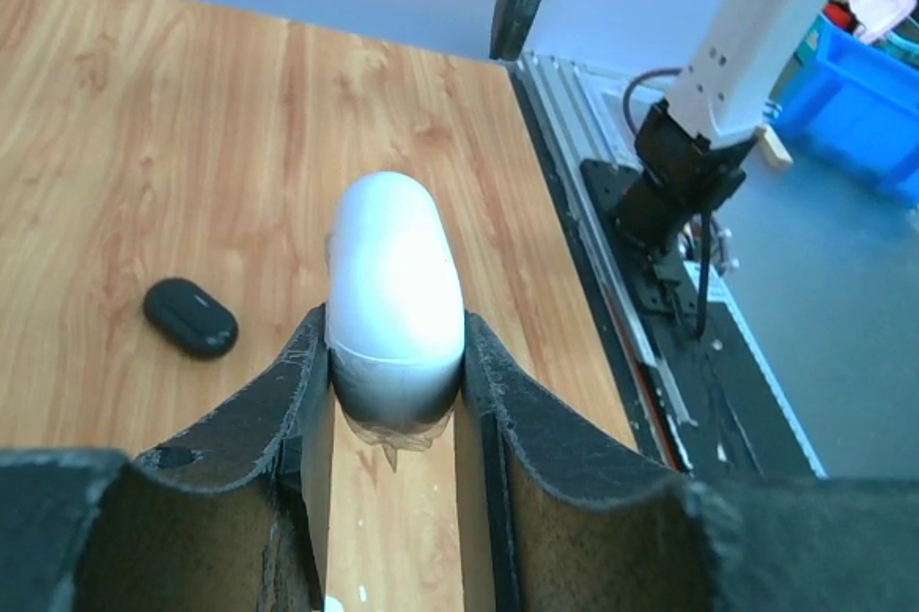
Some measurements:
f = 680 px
Looking at the lid at (883, 5) and the black oval case, the camera sits closer to the black oval case.
